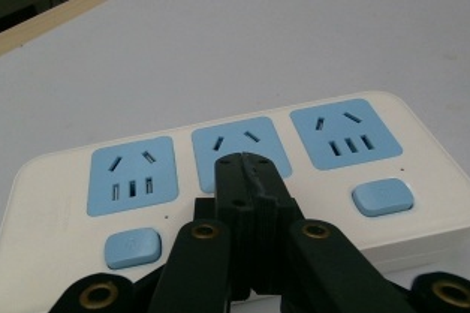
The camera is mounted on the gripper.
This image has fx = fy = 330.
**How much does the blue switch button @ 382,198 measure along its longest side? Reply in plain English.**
It measures roughly 0.019 m.

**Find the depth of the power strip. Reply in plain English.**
It's 0.119 m away.

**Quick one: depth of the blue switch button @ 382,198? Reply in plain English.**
0.107 m from the camera.

